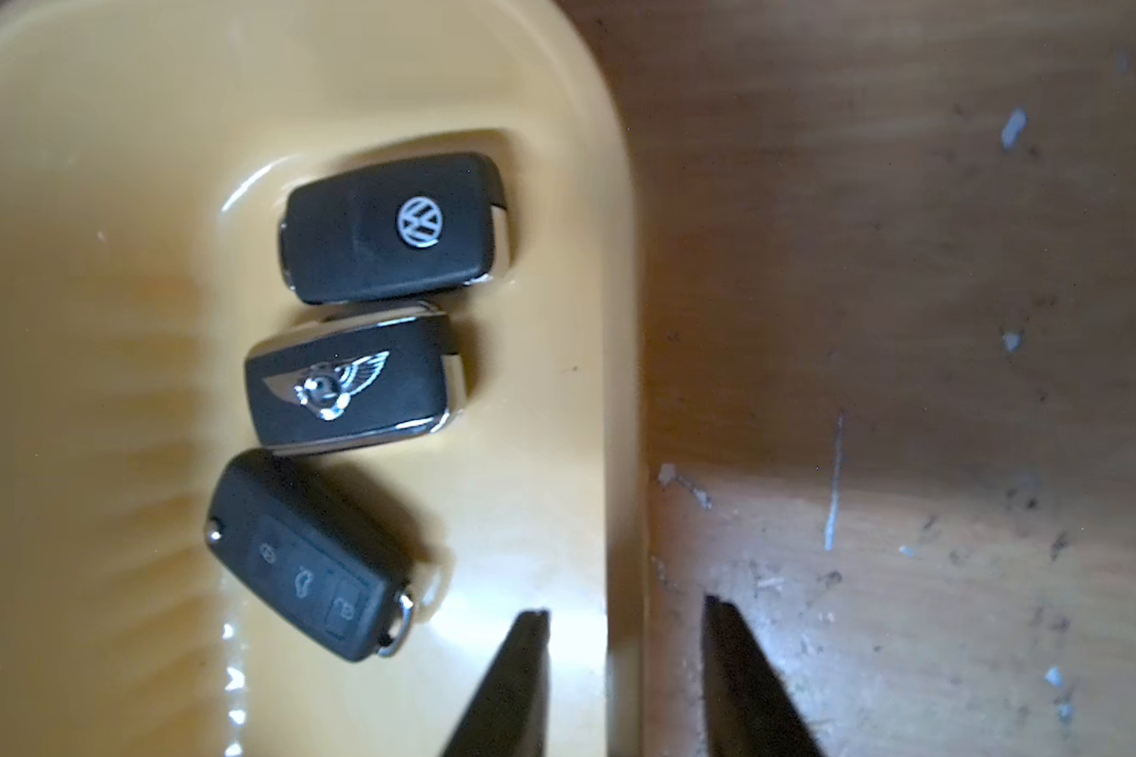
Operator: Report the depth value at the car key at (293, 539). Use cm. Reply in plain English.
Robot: Around 14.6 cm.
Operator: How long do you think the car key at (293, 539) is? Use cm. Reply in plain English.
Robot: It measures roughly 6.4 cm.
